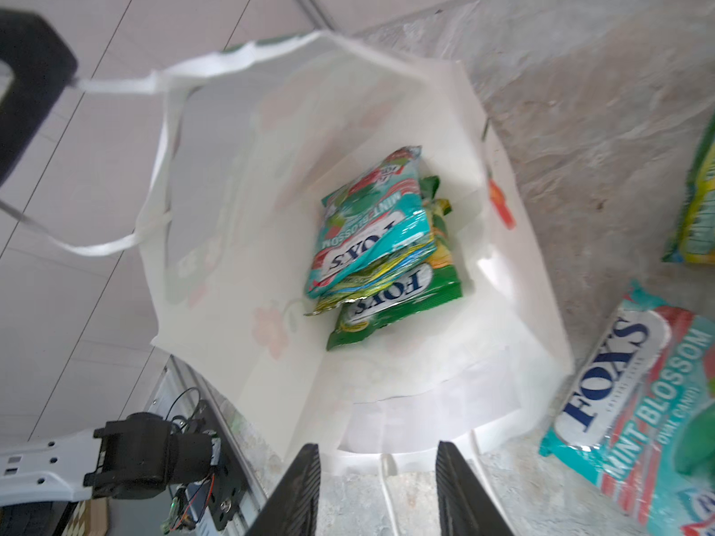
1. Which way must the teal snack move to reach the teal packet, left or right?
right
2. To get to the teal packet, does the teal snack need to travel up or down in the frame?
down
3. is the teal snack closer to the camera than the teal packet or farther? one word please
farther
